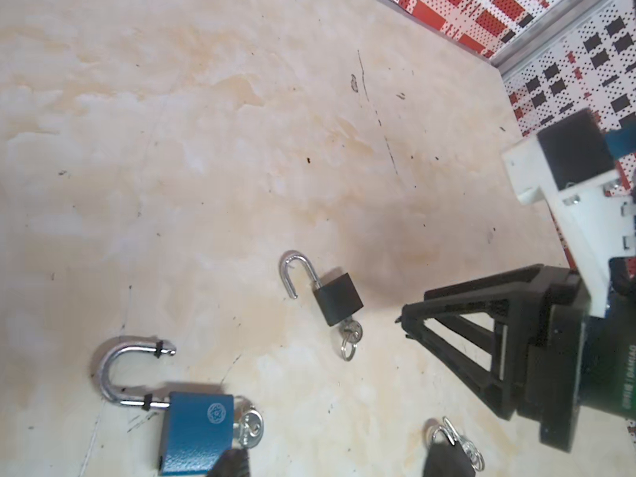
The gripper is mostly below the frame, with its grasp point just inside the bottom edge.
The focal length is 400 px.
Question: The key at column 247, row 430: how far in front of the fingers, along the direction the hand points?
Answer: 10.0cm

Question: The blue padlock at column 195, row 432: how far in front of the fingers, along the direction the hand points?
Answer: 8.3cm

Question: Which direction, left or right, aligns the end effector with the key at column 247, row 430?
Answer: Left

Question: Is the gripper to the left of the blue padlock at column 195, row 432 in the image? Return a boolean.
Answer: False

